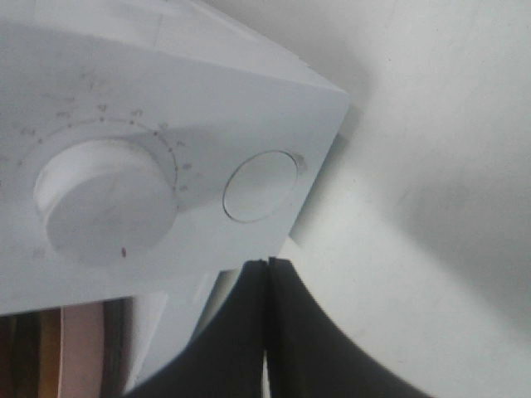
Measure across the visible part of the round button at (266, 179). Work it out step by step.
Physical size ≈ 3.4 cm
Edge pixels: (229, 217), (290, 156)
Apparent size = √((290 − 229)² + (217 − 156)²) = 86 px
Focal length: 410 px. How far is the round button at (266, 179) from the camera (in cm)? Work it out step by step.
Depth = focal length × physical size ÷ apparent size = 410 × 3.4 ÷ 86 = 16.2 cm
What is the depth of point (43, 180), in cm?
11.1
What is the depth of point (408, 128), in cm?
16.2
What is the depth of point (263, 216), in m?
0.173
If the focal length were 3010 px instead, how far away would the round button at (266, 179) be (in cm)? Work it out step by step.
Depth = focal length × physical size ÷ apparent size = 3010 × 3.4 ÷ 86 = 119.0 cm
